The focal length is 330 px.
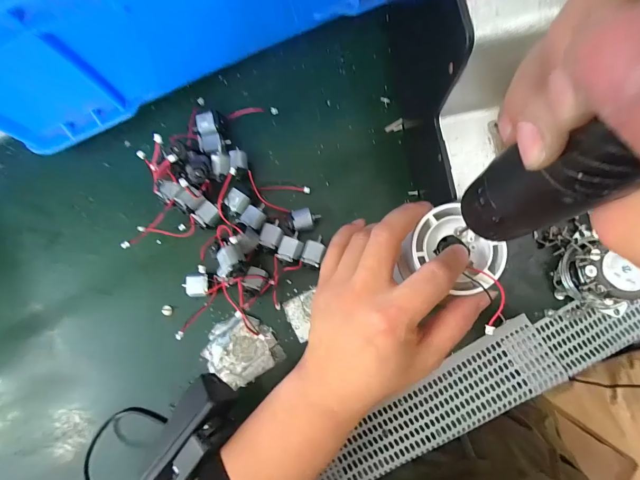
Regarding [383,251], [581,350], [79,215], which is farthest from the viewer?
[79,215]

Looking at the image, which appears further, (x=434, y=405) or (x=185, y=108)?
(x=185, y=108)

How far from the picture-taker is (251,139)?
0.300m

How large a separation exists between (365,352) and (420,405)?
0.121 metres

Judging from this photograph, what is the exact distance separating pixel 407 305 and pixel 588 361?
190mm

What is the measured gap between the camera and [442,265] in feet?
0.557

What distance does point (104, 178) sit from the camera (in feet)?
0.993

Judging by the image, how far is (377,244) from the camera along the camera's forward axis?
185 mm

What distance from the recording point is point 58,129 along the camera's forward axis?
10.94 inches

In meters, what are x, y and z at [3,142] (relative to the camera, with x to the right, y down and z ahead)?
(-0.295, -0.090, 0.307)

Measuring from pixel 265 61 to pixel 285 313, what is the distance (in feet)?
0.760

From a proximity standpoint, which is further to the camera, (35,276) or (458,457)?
(35,276)

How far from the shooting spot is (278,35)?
0.959 feet

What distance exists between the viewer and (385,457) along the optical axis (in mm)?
252

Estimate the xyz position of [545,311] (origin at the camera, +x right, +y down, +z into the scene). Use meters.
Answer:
(0.179, 0.056, 0.262)

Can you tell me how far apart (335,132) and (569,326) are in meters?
0.248

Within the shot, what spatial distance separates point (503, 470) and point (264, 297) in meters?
0.237

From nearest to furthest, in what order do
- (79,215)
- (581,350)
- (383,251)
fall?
(383,251), (581,350), (79,215)

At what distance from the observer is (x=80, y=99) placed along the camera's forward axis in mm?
265

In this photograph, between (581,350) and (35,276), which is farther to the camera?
(35,276)

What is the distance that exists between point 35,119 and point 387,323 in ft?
1.029

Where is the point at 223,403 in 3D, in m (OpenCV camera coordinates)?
(-0.066, 0.110, 0.223)

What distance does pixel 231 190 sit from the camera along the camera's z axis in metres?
0.279
